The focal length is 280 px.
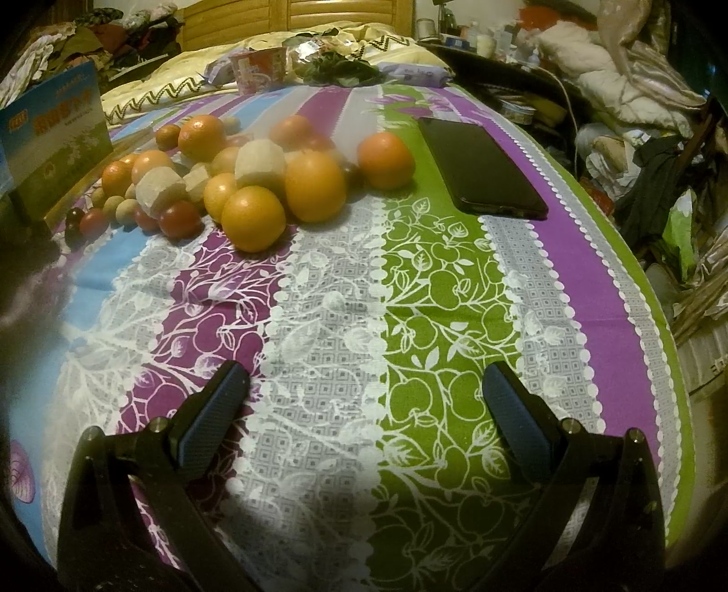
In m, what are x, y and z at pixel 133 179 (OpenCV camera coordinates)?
(-0.171, -0.084, 0.148)

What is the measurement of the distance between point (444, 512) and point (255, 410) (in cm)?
7.8

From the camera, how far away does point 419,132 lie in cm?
24.9

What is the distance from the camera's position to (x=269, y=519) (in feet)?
0.218

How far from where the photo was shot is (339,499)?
73 millimetres

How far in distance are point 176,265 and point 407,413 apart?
14.9cm

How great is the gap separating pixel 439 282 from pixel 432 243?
0.092 ft

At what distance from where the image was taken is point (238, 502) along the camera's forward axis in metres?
0.069

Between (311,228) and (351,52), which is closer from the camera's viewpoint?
(311,228)

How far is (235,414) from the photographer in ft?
0.300

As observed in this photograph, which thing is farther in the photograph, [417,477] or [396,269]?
[396,269]

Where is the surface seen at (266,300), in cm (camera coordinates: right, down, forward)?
(-4.4, 0.5, 12.7)

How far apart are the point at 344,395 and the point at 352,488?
35 millimetres

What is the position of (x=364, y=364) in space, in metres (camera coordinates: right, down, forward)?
(0.002, 0.029, 0.107)

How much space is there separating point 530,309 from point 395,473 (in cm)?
9.7

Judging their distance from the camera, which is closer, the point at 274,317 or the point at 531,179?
the point at 274,317

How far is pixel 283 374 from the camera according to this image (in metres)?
0.104

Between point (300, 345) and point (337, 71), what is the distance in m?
0.573

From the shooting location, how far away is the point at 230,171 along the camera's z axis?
0.171m

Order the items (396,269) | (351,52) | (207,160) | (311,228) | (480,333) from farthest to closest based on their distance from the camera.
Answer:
(351,52)
(207,160)
(311,228)
(396,269)
(480,333)

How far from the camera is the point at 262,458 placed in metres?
0.081

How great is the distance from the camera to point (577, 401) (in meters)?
0.086

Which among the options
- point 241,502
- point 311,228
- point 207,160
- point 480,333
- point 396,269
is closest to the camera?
point 241,502
